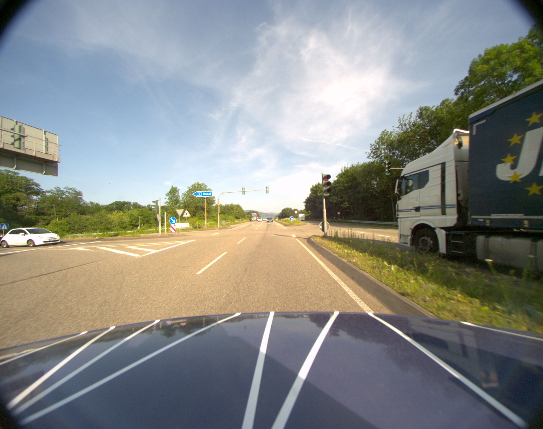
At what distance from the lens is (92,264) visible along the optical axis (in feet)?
26.1

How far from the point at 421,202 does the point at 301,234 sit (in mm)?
10646

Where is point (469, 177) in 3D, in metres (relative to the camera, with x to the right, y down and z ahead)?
(5.86, -1.16, 5.68)

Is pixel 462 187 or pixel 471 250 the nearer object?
pixel 471 250

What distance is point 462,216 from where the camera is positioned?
224 inches

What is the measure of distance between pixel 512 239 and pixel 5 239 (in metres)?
28.2

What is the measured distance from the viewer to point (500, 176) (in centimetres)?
430

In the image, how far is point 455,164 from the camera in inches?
215

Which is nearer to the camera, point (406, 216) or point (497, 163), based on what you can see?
point (497, 163)

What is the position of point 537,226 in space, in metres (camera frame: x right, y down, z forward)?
(5.14, 0.20, 3.69)

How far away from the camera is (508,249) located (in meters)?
4.16

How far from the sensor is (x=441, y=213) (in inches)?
227

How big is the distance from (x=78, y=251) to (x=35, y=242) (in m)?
6.54

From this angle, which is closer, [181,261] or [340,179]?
[181,261]

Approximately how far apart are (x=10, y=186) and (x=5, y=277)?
392 feet

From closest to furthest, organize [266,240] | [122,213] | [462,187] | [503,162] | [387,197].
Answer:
1. [503,162]
2. [462,187]
3. [266,240]
4. [387,197]
5. [122,213]

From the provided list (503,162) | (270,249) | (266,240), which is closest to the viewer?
(503,162)

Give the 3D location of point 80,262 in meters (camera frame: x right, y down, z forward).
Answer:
(-8.43, 2.01, 8.40)

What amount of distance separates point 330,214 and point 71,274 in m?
63.5

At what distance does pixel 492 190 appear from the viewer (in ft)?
14.6

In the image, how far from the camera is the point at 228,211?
77.2m

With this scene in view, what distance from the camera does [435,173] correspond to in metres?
6.00

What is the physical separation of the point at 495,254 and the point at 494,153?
2.32 meters
